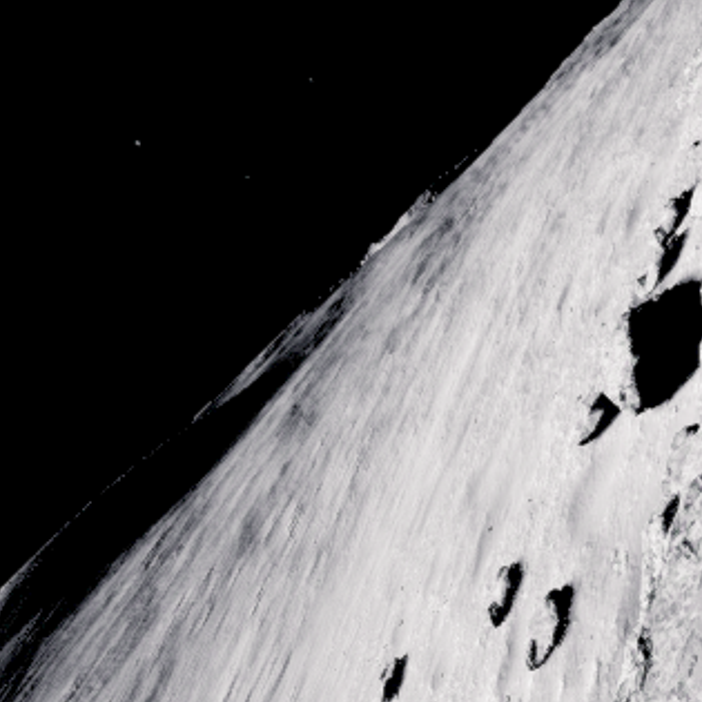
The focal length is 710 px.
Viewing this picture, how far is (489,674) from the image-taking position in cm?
591

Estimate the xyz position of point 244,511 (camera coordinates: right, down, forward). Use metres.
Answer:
(-5.63, 8.84, 42.74)

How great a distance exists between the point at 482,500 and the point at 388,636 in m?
2.85

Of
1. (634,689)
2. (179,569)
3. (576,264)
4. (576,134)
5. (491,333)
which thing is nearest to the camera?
(634,689)

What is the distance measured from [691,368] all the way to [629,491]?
94 centimetres

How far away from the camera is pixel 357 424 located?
29.5 metres

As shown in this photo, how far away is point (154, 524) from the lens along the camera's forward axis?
8276 centimetres

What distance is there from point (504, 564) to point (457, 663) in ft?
3.32

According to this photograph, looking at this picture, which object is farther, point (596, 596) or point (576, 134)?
point (576, 134)

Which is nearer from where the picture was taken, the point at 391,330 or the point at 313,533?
the point at 313,533

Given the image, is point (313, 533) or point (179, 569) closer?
point (313, 533)

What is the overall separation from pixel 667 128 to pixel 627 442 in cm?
592

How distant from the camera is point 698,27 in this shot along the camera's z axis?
10.9 m

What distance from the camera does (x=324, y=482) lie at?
93.1 ft

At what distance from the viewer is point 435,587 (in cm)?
911

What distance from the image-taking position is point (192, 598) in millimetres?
39021

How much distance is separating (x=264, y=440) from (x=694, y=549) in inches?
2166

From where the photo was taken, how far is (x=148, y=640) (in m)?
42.0

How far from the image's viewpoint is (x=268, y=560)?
2911 cm

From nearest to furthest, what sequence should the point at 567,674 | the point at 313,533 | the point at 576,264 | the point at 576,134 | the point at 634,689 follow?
the point at 634,689 < the point at 567,674 < the point at 576,264 < the point at 576,134 < the point at 313,533

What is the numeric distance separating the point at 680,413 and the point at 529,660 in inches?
77.8

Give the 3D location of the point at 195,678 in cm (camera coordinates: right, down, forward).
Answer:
(-535, 1175, 2845)

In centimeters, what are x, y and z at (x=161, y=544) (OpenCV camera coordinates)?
(-1539, 1610, 6589)
